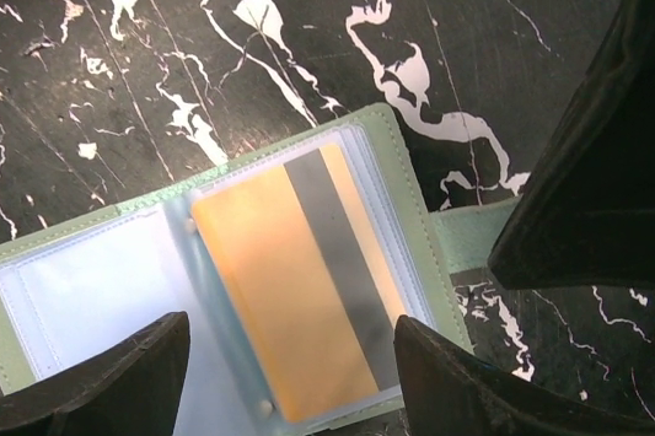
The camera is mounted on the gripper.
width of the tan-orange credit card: 5.4 centimetres
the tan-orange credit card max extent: 8.7 centimetres
